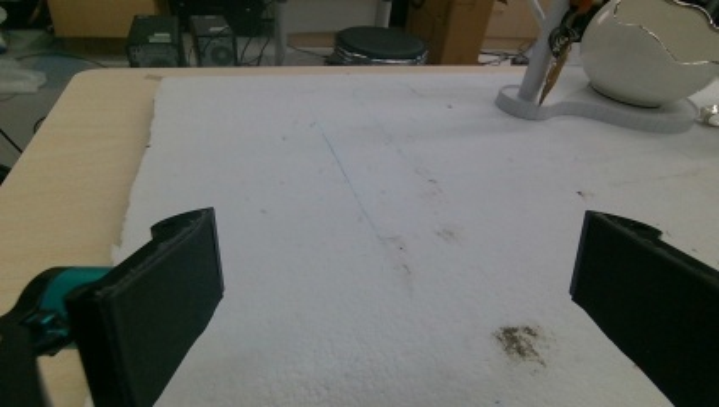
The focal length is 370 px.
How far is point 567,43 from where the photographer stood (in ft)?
1.09

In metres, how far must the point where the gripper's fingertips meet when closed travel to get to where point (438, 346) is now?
0.08

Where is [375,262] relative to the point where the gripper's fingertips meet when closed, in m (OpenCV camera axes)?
(-0.001, 0.025, 0.090)

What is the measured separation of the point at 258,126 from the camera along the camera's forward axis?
0.31 meters

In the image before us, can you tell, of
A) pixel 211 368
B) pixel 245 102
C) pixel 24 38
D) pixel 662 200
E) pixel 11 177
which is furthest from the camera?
pixel 24 38

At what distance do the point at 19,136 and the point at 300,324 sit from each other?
1732 millimetres

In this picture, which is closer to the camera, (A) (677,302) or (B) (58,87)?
(A) (677,302)

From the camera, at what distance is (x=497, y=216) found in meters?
0.25

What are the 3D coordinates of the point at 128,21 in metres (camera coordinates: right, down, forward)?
(-1.231, -0.968, 1.938)

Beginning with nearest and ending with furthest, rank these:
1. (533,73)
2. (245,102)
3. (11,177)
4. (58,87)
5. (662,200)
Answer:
(11,177) → (662,200) → (245,102) → (533,73) → (58,87)

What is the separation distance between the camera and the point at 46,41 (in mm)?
2067

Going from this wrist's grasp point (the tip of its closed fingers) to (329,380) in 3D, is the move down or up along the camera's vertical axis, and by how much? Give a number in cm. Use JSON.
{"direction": "down", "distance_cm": 6.5}

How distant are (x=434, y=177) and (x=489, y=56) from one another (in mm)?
2773

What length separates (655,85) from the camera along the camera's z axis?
0.37 metres

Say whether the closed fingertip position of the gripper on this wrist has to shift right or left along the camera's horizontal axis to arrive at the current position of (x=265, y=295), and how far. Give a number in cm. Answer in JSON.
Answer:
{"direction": "left", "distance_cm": 5.5}

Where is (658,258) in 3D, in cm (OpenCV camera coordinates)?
(5.8, 1.1, 7.0)

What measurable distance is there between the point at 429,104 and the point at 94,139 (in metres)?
0.30

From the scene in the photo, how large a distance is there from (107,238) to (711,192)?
449 millimetres

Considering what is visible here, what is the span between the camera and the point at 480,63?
246.7cm

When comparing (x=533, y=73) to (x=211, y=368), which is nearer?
(x=211, y=368)

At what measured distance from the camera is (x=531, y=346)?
0.564 feet

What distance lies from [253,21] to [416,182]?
249.8cm

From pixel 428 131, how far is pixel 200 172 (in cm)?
19.2

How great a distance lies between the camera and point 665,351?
0.07 metres

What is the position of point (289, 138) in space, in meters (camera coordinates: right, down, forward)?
(-0.057, -0.052, 0.297)

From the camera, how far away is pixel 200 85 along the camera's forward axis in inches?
14.06

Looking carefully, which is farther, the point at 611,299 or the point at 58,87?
the point at 58,87
